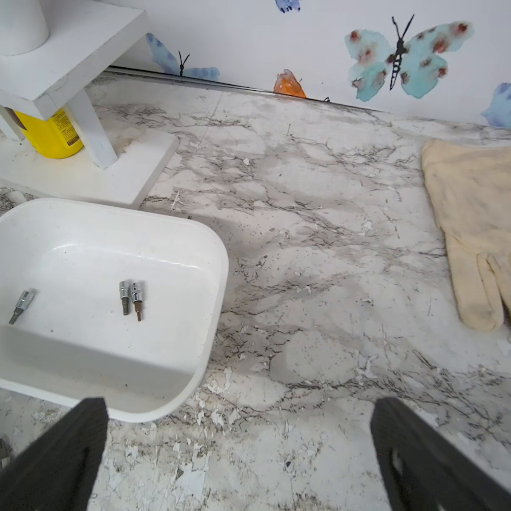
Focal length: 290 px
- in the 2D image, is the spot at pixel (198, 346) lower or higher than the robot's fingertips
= Higher.
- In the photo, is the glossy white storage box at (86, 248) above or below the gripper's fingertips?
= Above.
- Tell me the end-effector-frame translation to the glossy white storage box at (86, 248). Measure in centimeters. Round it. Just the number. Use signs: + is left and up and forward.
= (17, -6, 24)
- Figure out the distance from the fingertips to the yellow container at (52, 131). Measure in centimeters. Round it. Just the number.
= 39
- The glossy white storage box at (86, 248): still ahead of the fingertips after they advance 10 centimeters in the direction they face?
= Yes.
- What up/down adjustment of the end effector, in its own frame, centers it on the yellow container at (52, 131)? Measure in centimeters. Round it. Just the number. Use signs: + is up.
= 6
